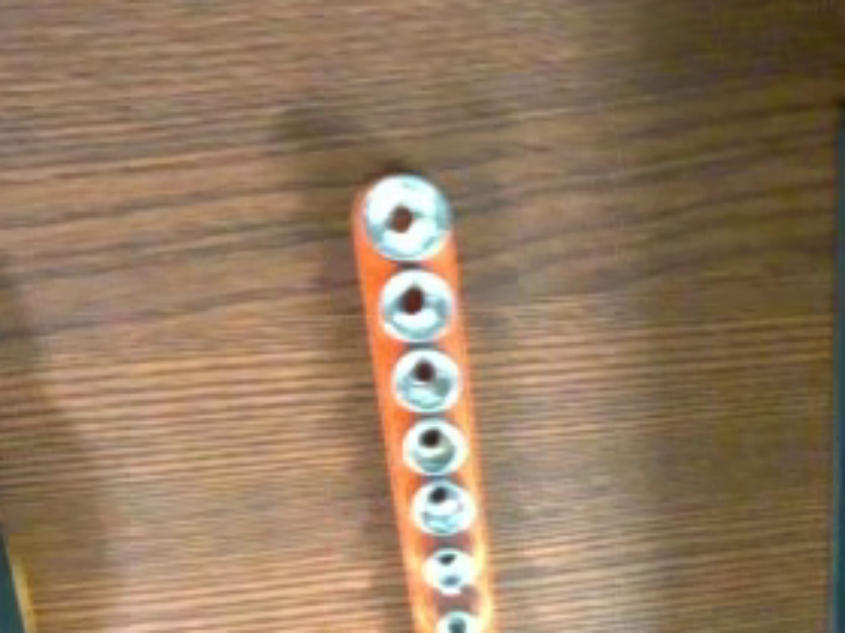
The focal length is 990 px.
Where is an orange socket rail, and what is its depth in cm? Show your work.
Position in the image: (401, 222)
Edges: (387, 471), (477, 459)
Apparent size = √((477 − 387)² + (471 − 459)²) = 91 px
Real size ≈ 1.8 cm
Distance = focal length × real size ÷ apparent size = 990 × 1.8 ÷ 91 = 19.6 cm
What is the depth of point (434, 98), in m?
0.198
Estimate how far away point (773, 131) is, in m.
0.211
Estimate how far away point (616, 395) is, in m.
0.217
